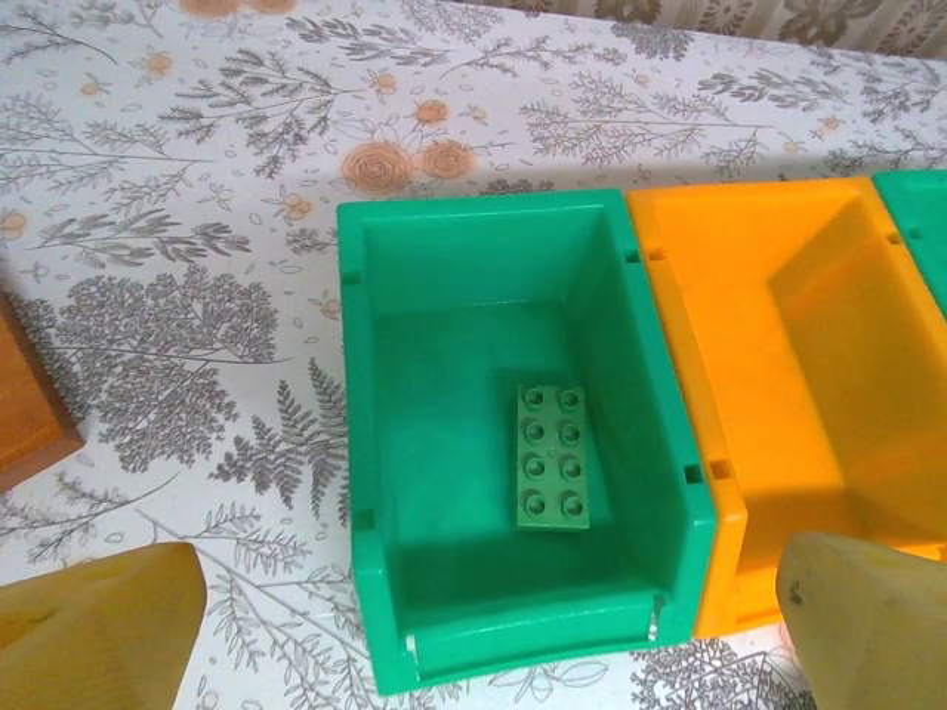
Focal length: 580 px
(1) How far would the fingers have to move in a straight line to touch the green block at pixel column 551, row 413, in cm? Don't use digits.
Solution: Seventeen centimetres
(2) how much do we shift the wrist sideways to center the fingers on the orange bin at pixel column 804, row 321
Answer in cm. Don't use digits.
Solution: Seventeen centimetres right
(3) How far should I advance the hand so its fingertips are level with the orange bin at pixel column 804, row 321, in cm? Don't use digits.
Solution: Twenty-one centimetres
